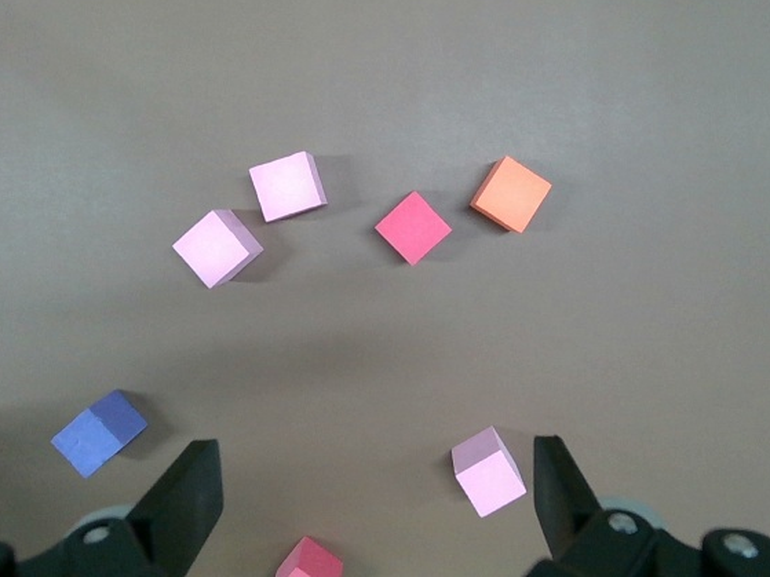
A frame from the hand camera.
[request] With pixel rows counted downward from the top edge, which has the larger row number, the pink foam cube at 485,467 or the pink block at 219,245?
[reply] the pink foam cube
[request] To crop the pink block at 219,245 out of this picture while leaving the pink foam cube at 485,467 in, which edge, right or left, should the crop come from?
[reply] left
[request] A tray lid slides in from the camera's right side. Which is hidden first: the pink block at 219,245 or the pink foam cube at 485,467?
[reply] the pink foam cube
